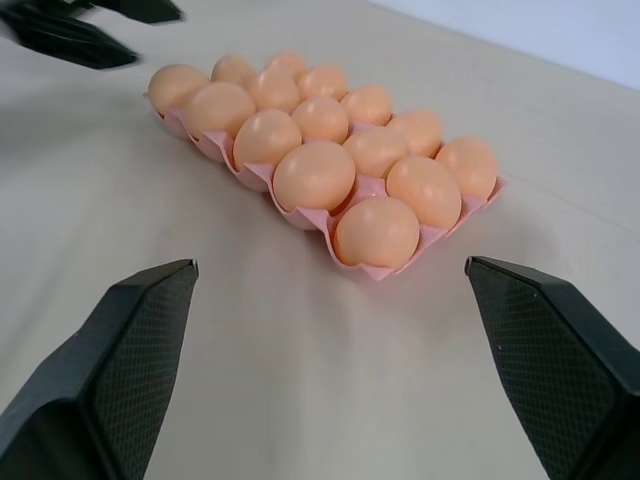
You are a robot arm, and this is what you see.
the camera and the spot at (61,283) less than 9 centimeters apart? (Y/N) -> N.
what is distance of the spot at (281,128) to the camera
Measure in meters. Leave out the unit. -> 0.234
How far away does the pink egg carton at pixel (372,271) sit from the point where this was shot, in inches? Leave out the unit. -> 7.5
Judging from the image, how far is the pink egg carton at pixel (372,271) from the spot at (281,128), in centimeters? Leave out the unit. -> 10.4
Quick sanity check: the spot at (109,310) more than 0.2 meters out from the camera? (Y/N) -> N.
